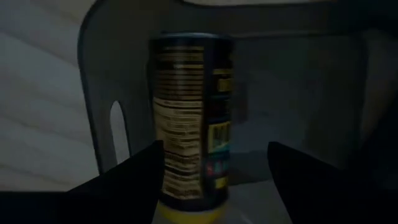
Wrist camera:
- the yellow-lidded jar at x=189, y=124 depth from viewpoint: 10.6 centimetres.
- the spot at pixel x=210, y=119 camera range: 10.8 centimetres.
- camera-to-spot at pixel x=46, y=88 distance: 14.3 centimetres.
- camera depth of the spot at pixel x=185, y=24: 14.2 centimetres.
